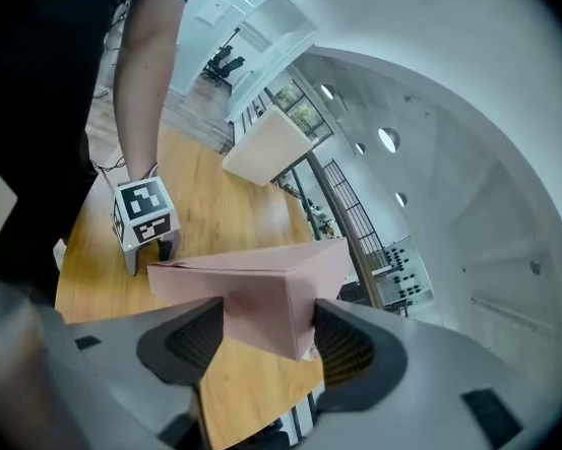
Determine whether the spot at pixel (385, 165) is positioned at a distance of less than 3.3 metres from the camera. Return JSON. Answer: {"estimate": false}
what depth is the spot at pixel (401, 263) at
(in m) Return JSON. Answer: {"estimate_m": 5.899}
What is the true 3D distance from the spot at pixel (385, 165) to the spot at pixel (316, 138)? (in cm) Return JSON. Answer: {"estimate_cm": 347.1}
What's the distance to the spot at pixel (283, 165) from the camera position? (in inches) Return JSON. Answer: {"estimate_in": 26.5}
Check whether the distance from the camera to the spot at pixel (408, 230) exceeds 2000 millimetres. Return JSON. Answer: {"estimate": true}
